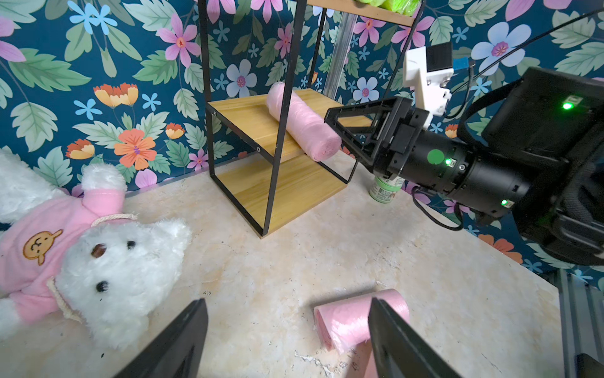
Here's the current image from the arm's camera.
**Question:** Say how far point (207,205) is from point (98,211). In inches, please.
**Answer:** 7.2 in.

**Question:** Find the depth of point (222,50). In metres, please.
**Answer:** 0.457 m.

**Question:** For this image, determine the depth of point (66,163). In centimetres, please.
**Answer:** 36.8 cm.

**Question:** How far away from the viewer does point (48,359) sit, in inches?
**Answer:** 9.5 in.

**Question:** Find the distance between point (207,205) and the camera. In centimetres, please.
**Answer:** 45.2 cm.

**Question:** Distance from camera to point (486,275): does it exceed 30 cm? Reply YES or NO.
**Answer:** YES.

